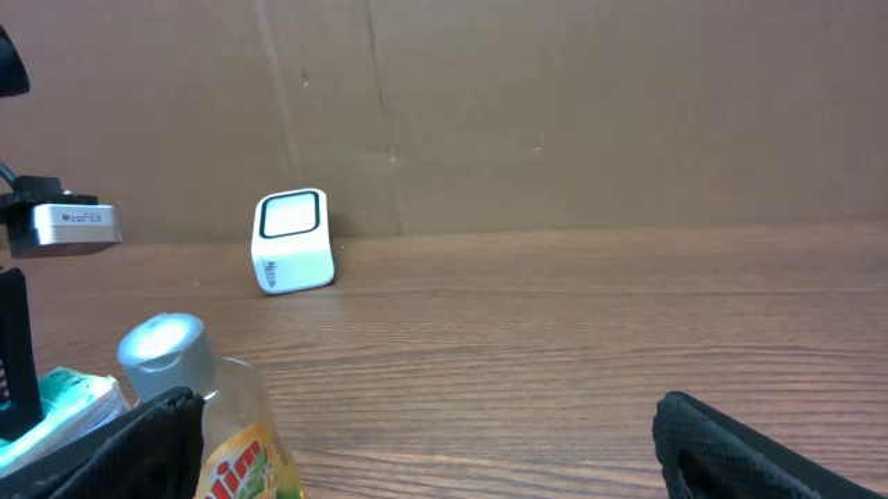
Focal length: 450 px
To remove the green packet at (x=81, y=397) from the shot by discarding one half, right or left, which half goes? left
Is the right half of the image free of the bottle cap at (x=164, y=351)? yes
